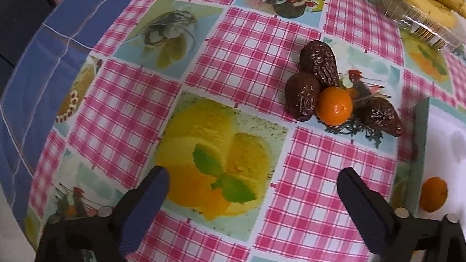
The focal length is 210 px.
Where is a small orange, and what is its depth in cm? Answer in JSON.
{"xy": [335, 105], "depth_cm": 17.5}
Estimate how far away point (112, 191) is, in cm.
16.7
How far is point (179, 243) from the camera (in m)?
0.153
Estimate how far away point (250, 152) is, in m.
0.188
